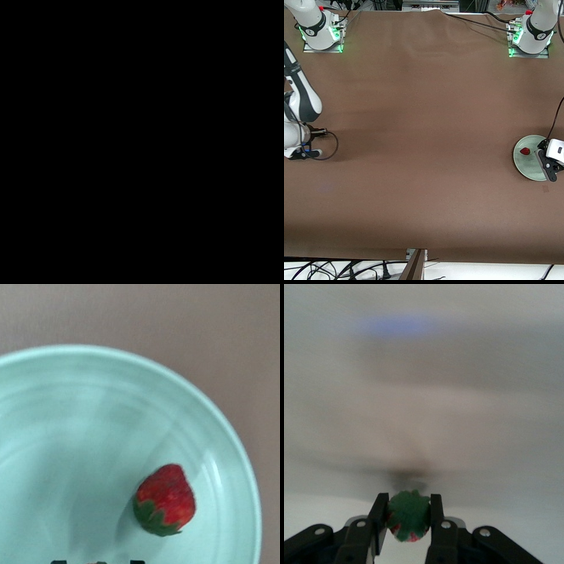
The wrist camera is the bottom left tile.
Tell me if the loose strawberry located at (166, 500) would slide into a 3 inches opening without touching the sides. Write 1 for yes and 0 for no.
1
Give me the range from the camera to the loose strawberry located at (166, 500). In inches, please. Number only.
6.4
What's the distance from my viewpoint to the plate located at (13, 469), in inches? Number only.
6.4
